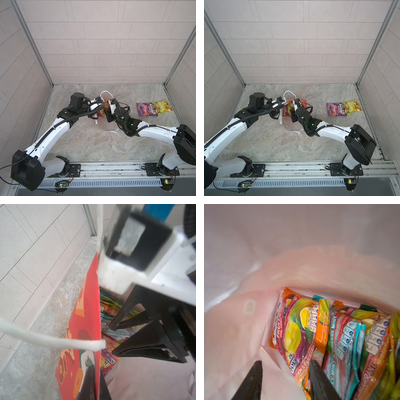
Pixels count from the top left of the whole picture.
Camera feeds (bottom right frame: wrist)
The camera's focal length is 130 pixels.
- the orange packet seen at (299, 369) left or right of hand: Right.
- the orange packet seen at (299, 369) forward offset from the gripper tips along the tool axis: 5.6 cm.
